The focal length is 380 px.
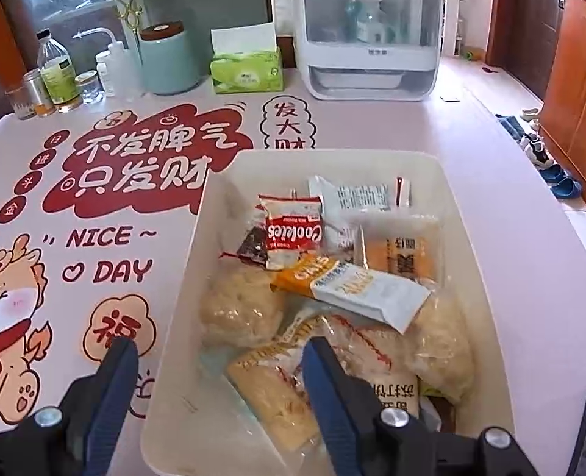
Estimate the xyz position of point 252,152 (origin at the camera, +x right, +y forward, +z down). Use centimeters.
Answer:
(-4.1, 37.9, -8.9)

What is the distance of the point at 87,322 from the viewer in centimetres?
33.5

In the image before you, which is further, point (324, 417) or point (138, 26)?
point (138, 26)

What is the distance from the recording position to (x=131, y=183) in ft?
1.588

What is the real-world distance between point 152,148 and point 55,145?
0.724 feet

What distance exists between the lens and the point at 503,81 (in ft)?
7.976

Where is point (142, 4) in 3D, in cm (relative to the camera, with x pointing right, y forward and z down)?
(-29.0, 62.4, -49.8)

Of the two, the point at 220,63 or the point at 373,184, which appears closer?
the point at 373,184

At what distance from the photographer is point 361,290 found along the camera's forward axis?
0.275m

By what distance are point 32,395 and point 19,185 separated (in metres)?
0.396

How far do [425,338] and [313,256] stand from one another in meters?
0.121

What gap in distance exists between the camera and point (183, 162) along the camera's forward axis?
0.514 meters

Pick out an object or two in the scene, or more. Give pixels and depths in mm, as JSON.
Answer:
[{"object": "white bin", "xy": [460, 254], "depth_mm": 309}]

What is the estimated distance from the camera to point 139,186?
1.571 ft

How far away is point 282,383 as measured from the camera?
0.258 meters

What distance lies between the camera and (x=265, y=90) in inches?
25.60

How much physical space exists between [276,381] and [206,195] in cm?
17.9
